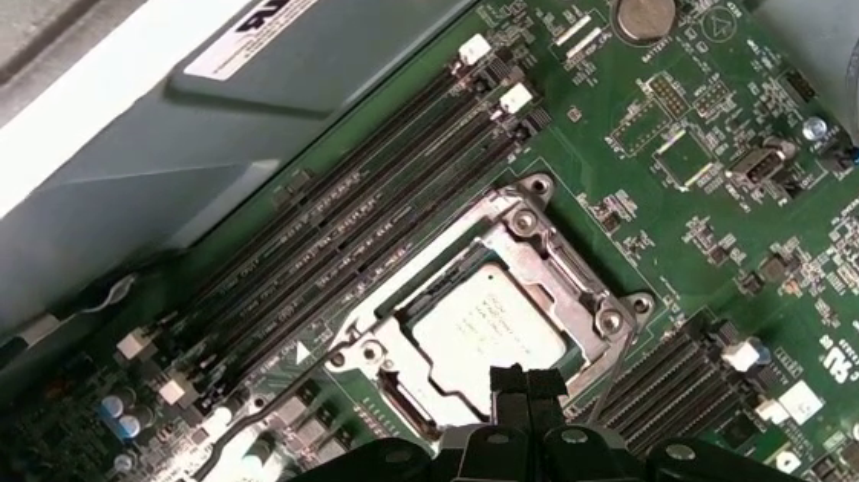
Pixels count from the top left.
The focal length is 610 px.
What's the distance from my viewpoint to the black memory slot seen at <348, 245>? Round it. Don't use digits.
Twenty-one centimetres.
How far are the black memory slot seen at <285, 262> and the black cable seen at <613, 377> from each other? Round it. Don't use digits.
Twelve centimetres.
